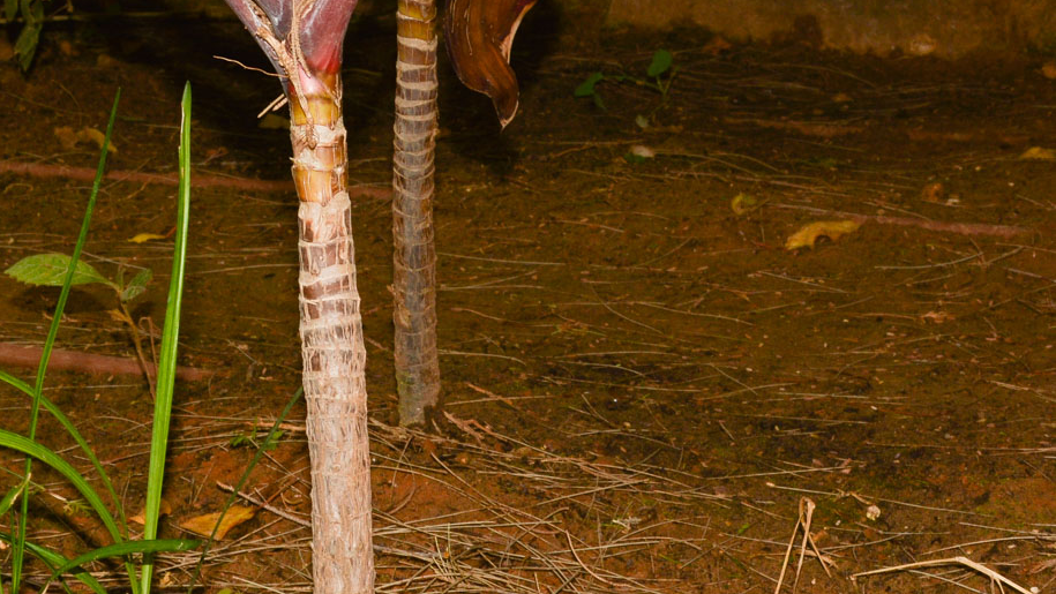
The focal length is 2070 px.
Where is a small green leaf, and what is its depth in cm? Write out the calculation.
Position in the image: (54, 272)
Endpoints: (4, 269), (112, 284)
Size in the image = √((112 − 4)² + (284 − 269)²) = 109 px
Actual size ≈ 7.4 cm
Distance from the camera = focal length × actual size / size in the image = 2070 × 7.4 / 109 = 140.5 cm
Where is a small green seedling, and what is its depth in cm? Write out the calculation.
Position in the image: (91, 277)
Endpoints: (20, 258), (154, 332)
Size in the image = √((154 − 20)² + (332 − 258)²) = 153 px
Actual size ≈ 10.4 cm
Distance from the camera = focal length × actual size / size in the image = 2070 × 10.4 / 153 = 140.7 cm
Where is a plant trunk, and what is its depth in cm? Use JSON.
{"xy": [336, 437], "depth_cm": 112.6}
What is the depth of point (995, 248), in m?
1.834
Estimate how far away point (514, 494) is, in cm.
144.9
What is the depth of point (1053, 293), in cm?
172.6
